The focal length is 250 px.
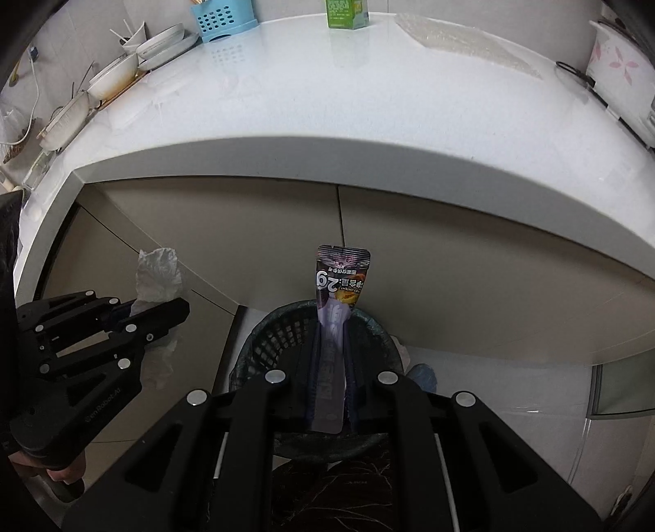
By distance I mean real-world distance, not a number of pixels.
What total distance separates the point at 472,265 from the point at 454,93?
0.542 ft

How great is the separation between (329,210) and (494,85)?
0.202 meters

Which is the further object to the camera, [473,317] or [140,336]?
[473,317]

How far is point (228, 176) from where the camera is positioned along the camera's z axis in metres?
0.204

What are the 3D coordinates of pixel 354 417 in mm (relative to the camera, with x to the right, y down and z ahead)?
(6, 45, 66)

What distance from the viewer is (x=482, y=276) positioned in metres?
0.244

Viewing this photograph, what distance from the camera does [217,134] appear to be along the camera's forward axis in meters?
0.138

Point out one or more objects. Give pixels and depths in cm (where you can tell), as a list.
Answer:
- purple snack wrapper [342, 278]: 12.7 cm
- clear plastic sheet [464, 41]
- tissue [157, 271]: 12.3 cm

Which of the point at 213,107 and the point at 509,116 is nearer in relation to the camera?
the point at 509,116

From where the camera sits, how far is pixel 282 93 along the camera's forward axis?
15.2 cm

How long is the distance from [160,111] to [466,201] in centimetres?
30.5

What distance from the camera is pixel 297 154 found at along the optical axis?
139mm

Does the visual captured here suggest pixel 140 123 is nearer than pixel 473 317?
Yes

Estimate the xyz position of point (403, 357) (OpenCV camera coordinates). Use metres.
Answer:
(0.193, 0.251, 0.650)

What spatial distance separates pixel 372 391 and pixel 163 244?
0.545 meters

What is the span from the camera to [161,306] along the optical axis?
0.422 ft

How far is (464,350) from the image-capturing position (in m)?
0.640

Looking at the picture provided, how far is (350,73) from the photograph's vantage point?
0.522ft
